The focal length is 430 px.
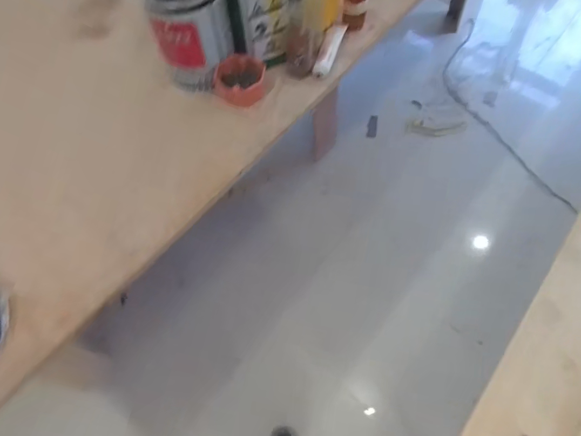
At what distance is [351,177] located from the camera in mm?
1720

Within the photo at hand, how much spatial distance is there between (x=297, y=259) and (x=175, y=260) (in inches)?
17.65

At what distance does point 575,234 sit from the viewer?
0.67 meters

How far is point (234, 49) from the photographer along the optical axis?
3.059 ft

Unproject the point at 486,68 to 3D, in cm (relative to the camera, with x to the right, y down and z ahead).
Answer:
(88.7, -67.9, 195.7)

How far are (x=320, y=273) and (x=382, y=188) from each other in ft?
1.36

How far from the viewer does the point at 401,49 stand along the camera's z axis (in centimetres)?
202.2

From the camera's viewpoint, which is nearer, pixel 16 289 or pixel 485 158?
pixel 16 289

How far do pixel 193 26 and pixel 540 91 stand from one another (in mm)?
1943

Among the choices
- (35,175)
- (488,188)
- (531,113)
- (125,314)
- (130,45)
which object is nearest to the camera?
(35,175)

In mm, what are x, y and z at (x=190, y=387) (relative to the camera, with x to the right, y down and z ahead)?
(-335, 569, 1450)

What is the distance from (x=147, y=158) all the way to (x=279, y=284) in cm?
85.8

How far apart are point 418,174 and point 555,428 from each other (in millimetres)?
1218

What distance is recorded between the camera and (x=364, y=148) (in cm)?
174.7

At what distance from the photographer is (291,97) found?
0.91 meters

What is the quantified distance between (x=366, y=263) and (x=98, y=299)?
107.2 cm

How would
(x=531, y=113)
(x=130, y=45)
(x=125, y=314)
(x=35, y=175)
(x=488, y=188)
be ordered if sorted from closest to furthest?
(x=35, y=175) → (x=130, y=45) → (x=125, y=314) → (x=488, y=188) → (x=531, y=113)

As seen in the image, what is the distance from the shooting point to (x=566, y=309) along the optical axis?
607mm

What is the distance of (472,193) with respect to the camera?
161.1cm

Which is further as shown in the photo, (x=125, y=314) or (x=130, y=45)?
(x=125, y=314)

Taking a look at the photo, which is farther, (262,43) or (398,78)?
(398,78)

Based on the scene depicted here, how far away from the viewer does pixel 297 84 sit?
920 mm

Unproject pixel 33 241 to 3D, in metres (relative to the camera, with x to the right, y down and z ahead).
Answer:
(-0.466, 0.043, 0.782)
